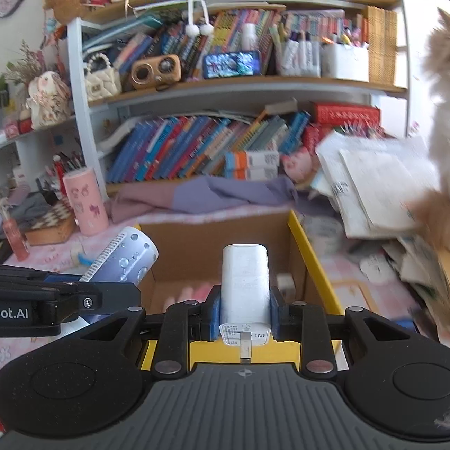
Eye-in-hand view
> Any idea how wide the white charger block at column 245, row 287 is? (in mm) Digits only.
22
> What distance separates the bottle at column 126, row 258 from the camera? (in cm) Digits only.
15.0
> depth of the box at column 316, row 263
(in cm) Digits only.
26.9
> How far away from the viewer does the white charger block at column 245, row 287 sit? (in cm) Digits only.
11.9
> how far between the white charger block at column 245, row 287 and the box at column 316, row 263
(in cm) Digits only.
16.9
